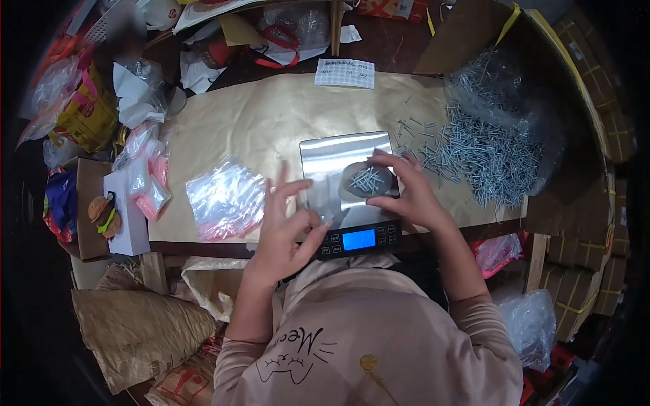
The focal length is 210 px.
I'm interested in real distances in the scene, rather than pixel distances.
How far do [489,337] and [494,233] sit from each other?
0.332 meters

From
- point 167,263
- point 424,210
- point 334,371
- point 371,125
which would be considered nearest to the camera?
point 334,371

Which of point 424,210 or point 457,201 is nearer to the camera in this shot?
point 424,210

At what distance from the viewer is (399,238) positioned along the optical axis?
37.8cm

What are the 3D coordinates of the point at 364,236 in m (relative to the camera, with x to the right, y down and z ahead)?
(0.071, 0.063, 0.375)

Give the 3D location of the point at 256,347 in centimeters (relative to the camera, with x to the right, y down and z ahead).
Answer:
(-11.3, 23.9, 26.6)

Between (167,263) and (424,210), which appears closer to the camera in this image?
(424,210)

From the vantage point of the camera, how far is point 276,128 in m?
0.389

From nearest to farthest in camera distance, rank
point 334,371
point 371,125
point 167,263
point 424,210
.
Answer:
point 334,371 → point 424,210 → point 371,125 → point 167,263

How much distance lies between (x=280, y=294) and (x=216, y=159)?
0.329 metres

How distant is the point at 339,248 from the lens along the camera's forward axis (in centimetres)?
37.6

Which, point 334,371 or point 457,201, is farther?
point 457,201

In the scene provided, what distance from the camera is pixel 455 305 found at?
0.935 ft

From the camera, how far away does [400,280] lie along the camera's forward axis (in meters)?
0.333

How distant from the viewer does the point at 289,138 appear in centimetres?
39.0

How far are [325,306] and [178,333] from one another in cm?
56.6

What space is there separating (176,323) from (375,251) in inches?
25.34

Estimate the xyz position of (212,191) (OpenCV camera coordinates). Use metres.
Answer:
(-0.229, -0.021, 0.375)

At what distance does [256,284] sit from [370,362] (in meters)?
0.173

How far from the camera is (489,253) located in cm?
56.3

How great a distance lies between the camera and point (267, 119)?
38.9 centimetres

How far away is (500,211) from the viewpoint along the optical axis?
15.24 inches

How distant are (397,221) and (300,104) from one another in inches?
11.74
